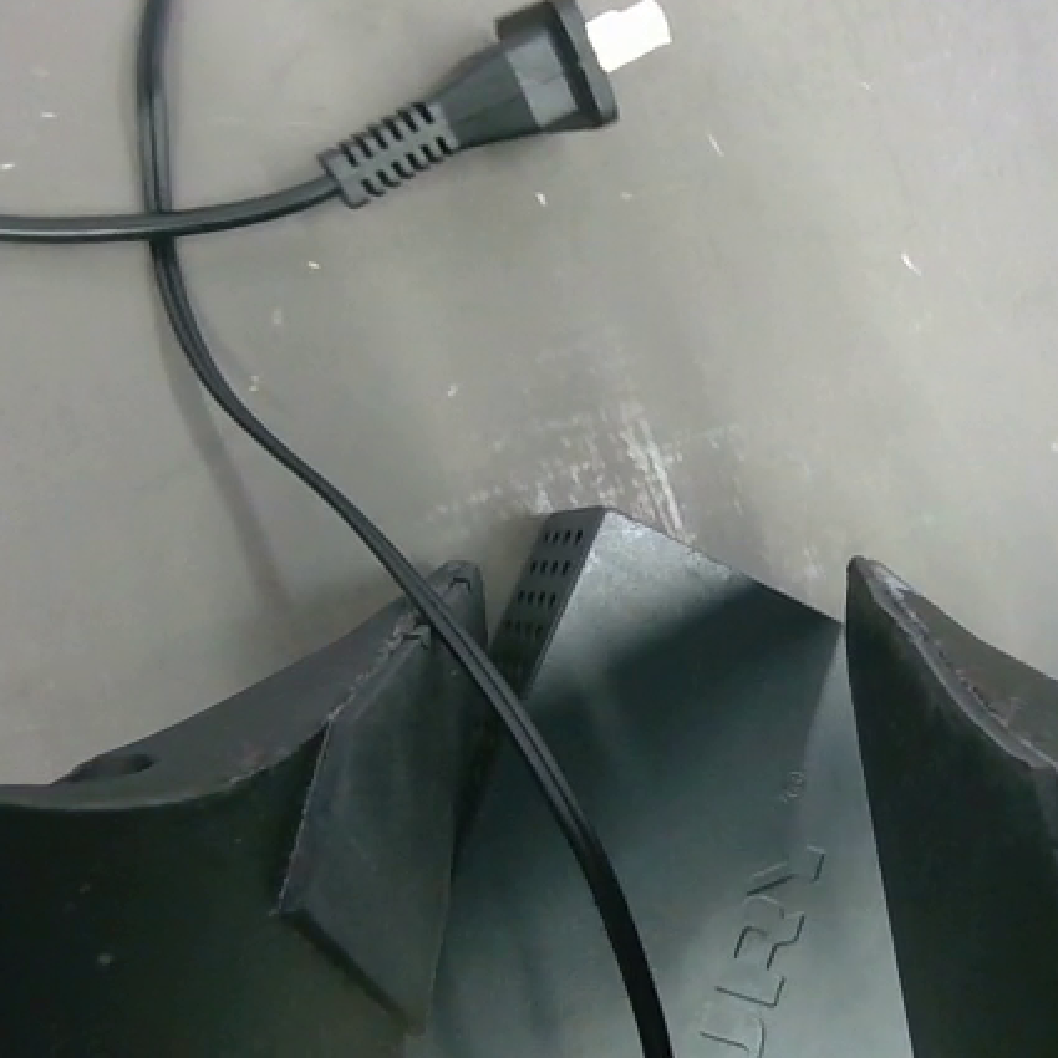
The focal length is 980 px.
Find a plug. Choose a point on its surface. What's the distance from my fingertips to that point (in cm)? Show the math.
Where the fingertips would meet: at (666, 587), depth ≈ 14.9 cm
Plug: at (538, 80), depth ≈ 14.1 cm
Forward = object depth − fingertip depth = 14.1 − 14.9 = -0.8 cm
Right of the fingertips ≈ -1.9 cm
Down from the fingertips ≈ -7.5 cm
Total distance = √(forward² + right² + down²) = √((-0.8)² + (-1.9)² + (-7.5)²) = 7.8 cm
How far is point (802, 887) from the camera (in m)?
0.15
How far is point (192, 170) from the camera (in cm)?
14.2
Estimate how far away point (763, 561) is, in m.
0.18
